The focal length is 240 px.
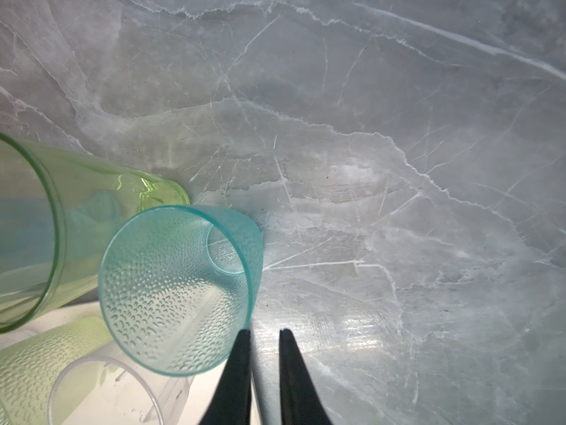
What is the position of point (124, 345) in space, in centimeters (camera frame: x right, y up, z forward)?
(-8.0, -6.3, 11.7)

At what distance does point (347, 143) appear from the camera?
21.4cm

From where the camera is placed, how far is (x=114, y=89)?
0.229 metres

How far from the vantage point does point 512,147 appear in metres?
0.203

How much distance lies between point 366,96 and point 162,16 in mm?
207

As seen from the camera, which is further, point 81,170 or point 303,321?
point 303,321

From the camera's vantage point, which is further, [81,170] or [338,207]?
[338,207]

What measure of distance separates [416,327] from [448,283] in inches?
1.76

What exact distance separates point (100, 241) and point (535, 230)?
0.307 m

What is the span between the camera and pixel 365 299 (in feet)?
0.727

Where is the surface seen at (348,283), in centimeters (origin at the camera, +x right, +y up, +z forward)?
(5.9, -5.9, 22.2)

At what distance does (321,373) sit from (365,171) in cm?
17.9

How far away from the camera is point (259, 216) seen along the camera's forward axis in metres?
0.225

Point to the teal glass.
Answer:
(176, 291)

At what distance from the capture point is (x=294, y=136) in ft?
0.712

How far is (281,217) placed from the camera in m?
0.223

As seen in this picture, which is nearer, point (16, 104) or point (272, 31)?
point (272, 31)

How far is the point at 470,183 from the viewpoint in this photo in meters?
0.208
